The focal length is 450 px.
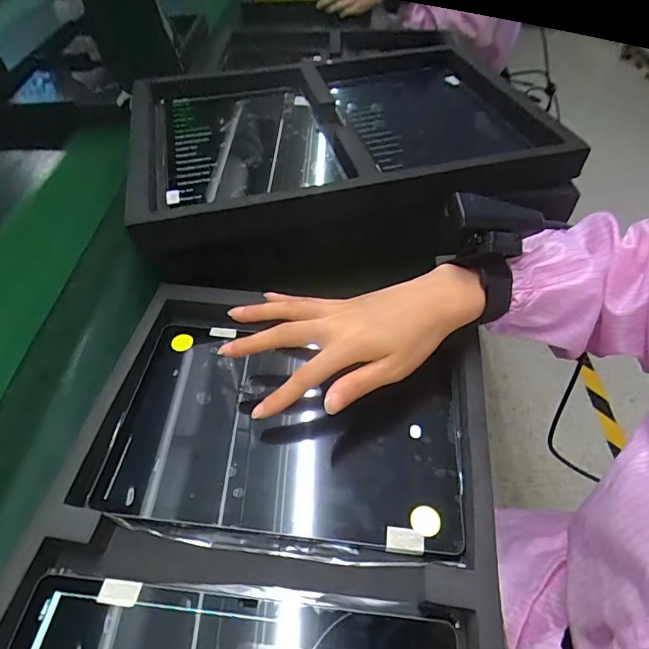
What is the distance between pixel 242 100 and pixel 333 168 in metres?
0.16

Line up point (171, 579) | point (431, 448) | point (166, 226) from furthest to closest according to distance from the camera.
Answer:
point (166, 226), point (431, 448), point (171, 579)

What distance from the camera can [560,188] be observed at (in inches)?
18.29

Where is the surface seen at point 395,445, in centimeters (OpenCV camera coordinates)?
(5.3, 9.0, 33.7)

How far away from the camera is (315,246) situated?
43.8cm

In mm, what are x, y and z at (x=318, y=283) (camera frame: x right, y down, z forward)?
(-7, -43, 472)

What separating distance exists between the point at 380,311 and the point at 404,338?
27mm

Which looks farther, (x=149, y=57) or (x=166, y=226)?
(x=149, y=57)

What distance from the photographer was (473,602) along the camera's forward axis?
261mm

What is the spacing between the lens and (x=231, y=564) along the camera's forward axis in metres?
0.29

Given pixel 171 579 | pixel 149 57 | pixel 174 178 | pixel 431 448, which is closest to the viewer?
pixel 171 579

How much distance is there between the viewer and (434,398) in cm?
37.9

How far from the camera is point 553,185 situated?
0.46 metres

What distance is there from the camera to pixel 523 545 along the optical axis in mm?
465

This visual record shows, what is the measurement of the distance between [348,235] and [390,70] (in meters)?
0.25

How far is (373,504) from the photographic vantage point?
0.31 m

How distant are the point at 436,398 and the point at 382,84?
0.41 m

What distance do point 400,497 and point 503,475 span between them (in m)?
0.94

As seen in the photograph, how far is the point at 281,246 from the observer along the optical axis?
43.2cm

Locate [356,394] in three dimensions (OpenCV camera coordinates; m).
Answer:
(0.022, 0.048, 0.310)

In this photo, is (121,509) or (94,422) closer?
(121,509)

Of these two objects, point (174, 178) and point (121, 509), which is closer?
point (121, 509)

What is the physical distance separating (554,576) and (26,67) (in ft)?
3.75
